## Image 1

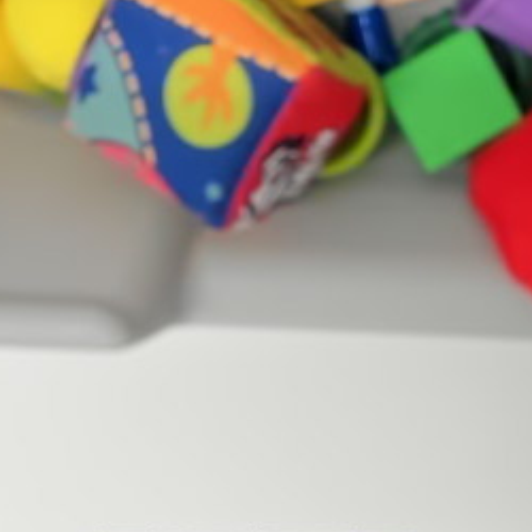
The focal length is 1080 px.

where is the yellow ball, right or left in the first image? left
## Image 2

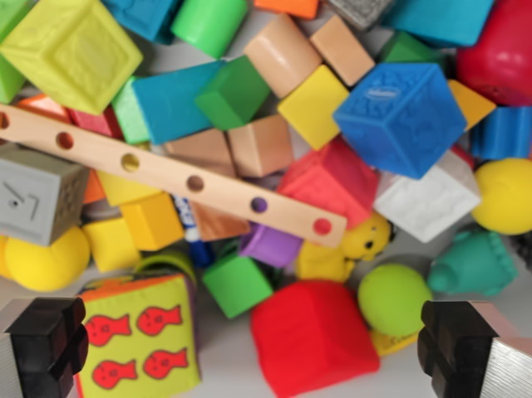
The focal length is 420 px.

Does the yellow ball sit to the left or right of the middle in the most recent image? left
